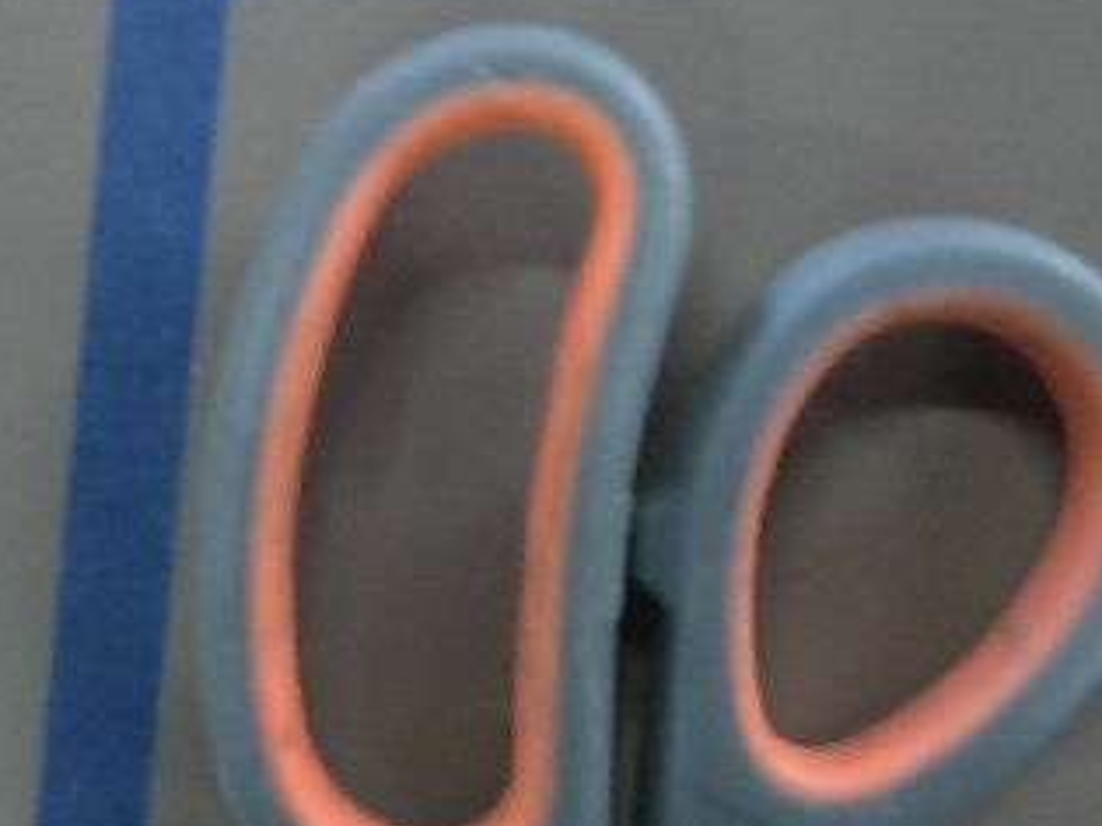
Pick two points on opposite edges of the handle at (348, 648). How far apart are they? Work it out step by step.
Actual size ≈ 3.6 cm
Endpoints: (202, 635), (609, 673)
Size in pixels = sqrt((609 - 202)^2 + (673 - 635)^2) = 409 px
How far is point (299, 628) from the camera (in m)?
0.144
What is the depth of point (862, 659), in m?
0.137
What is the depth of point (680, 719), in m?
0.129
